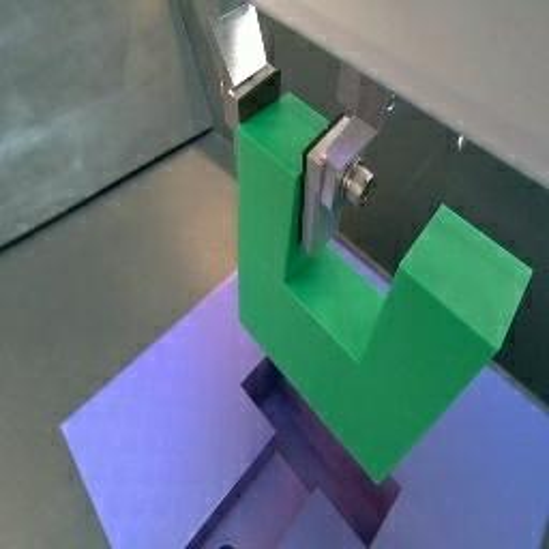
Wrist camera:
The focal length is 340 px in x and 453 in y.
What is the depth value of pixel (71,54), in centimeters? around 41.6 centimeters
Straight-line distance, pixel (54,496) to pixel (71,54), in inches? around 15.1 inches
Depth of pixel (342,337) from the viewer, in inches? around 5.5 inches
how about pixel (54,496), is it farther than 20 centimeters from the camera yes
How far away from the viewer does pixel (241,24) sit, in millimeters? around 121 millimeters
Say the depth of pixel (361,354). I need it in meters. around 0.134 meters
